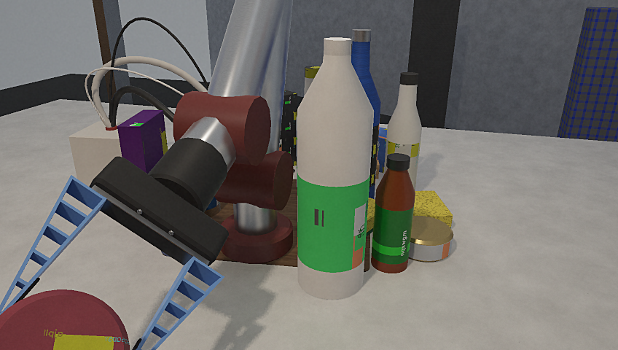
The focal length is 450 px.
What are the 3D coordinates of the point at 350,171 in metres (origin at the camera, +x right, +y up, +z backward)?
(0.046, 0.004, -0.505)

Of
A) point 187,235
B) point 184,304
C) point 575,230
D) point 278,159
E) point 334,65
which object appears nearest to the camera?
point 187,235

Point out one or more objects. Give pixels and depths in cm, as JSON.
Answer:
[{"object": "bottle", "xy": [333, 176], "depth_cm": 50.4}, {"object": "can", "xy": [430, 240], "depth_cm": 63.8}]

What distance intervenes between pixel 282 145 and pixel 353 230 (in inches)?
17.66

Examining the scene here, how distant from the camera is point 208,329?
51.9 cm

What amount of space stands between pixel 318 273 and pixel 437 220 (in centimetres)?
23.6

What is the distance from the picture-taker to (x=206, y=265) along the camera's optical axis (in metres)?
0.423

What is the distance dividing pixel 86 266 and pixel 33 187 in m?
0.352

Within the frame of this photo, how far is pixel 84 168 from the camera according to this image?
0.831 meters

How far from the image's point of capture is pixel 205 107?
521 mm

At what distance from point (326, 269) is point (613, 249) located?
1.518 feet

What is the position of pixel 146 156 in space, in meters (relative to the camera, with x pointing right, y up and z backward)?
(-0.246, 0.028, -0.684)

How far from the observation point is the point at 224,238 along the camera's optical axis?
0.445m

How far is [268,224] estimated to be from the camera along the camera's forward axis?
64.6 cm

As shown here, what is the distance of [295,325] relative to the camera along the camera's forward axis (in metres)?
0.525

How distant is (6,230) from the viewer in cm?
72.5

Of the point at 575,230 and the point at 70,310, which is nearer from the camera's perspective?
the point at 70,310

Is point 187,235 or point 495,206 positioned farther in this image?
point 495,206
